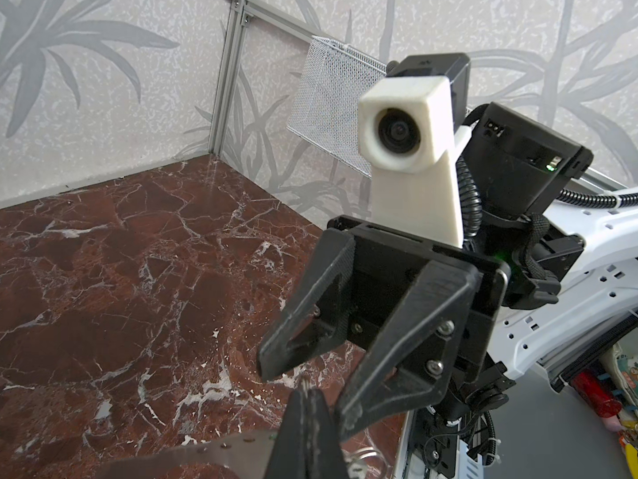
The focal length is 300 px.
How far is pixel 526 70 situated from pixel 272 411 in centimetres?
68.8

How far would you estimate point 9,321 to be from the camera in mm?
358

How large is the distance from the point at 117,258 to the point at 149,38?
0.42m

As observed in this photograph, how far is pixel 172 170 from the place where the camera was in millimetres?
718

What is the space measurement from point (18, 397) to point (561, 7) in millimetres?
917

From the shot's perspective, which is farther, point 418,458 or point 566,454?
point 566,454

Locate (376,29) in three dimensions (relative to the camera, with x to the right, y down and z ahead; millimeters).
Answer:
(118, -413, 628)

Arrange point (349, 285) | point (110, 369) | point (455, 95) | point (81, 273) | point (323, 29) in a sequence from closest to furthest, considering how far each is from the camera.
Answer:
point (455, 95), point (349, 285), point (110, 369), point (81, 273), point (323, 29)

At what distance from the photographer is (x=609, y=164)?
0.56 m

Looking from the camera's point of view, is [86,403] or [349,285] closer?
[349,285]

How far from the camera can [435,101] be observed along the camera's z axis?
11.8 centimetres

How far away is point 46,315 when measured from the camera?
37.9 cm

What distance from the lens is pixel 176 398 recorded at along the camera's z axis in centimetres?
37.2

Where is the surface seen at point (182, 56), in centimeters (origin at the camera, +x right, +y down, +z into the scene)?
(-31.4, -39.0, 66.5)

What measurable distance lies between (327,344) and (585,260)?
23.9 cm

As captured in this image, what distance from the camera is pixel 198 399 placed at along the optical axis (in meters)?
0.38

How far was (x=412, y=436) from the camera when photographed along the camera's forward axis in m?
0.46

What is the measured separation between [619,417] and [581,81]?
62.7cm

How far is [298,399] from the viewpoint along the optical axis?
8.7 cm

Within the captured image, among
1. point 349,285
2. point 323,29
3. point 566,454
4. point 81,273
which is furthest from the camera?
point 323,29

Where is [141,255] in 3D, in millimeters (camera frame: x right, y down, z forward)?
(-310, 25, 506)

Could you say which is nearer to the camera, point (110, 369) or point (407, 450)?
point (110, 369)

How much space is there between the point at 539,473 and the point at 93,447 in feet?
2.12
